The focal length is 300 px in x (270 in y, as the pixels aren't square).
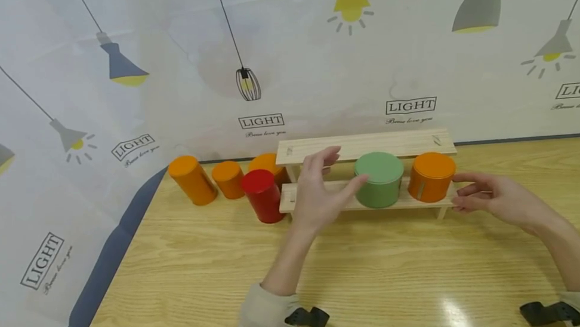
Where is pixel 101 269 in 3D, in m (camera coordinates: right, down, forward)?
(-0.350, 0.218, 0.550)

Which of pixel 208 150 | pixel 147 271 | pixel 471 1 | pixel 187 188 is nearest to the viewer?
pixel 471 1

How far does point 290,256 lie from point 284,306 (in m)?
0.064

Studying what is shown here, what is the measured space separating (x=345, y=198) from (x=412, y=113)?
29.3 cm

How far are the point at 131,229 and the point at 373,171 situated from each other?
50.3 centimetres

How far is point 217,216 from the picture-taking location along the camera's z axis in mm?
609

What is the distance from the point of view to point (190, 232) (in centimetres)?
58.8

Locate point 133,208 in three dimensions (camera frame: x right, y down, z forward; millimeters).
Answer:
(-338, 109, 647)

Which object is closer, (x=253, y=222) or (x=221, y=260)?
(x=221, y=260)

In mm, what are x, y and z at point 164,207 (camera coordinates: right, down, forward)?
(-272, 106, 649)

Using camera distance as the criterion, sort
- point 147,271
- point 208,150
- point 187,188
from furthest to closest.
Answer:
point 208,150
point 187,188
point 147,271

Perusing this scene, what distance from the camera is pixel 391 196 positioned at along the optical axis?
474 mm

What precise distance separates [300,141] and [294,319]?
0.327 meters

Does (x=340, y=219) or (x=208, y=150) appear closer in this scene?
(x=340, y=219)

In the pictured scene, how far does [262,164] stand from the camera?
0.571 meters

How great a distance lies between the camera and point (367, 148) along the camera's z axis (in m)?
0.519

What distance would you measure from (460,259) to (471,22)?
0.403 m

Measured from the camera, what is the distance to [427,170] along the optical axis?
0.452 metres

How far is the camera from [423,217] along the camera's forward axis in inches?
20.26

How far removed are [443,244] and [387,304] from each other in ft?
0.467

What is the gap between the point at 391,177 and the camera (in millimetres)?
441

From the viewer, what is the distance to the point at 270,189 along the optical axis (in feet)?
1.702

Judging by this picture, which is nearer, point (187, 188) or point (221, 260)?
point (221, 260)
